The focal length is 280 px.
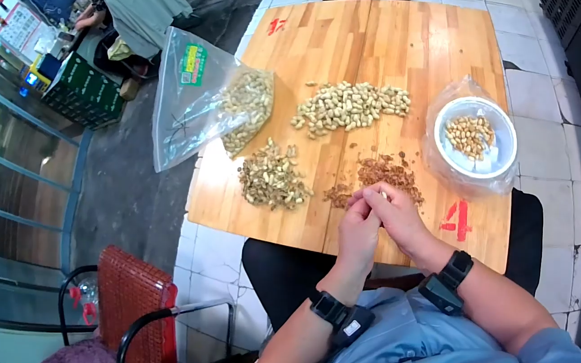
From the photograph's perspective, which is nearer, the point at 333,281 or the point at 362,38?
the point at 333,281

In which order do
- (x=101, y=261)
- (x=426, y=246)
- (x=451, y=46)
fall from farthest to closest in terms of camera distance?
(x=101, y=261) → (x=451, y=46) → (x=426, y=246)

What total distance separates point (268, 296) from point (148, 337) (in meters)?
0.659

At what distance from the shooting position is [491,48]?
569 millimetres

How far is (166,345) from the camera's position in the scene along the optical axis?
0.842m

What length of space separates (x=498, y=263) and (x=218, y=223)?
0.665 meters

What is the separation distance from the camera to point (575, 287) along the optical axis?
2.095ft

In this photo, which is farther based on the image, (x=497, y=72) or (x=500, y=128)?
(x=497, y=72)

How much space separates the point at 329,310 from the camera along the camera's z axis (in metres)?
0.370

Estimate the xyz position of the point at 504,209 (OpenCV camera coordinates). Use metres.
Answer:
(0.443, 0.058, 0.451)

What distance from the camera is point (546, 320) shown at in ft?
0.710

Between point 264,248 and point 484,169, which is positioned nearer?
point 484,169

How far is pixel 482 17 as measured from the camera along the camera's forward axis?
0.612m

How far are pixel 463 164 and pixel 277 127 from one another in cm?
45.5

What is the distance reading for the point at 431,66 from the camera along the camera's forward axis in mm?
607

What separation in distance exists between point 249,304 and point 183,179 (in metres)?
0.800

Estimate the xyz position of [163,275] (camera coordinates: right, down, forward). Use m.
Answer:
(-0.483, 0.335, 0.903)

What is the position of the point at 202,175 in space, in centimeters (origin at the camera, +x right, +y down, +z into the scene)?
(-25.6, -1.6, 77.0)

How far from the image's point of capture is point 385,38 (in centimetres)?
67.9

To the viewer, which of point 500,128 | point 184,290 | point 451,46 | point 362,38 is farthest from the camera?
point 184,290

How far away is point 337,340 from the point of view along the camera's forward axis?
0.358 m

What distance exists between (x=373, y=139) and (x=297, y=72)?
0.316 metres

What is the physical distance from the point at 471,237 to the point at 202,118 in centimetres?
67.6
